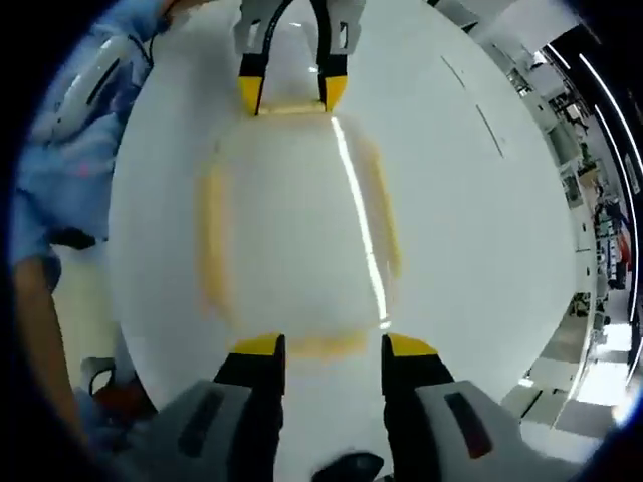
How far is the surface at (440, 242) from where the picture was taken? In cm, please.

20.1 cm.

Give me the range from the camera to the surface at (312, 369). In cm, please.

15.5 cm.

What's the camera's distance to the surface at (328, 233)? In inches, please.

6.8 in.

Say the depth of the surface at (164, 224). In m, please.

0.137 m.

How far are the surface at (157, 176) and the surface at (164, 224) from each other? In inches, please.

2.0 in.

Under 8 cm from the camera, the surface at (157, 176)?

No.

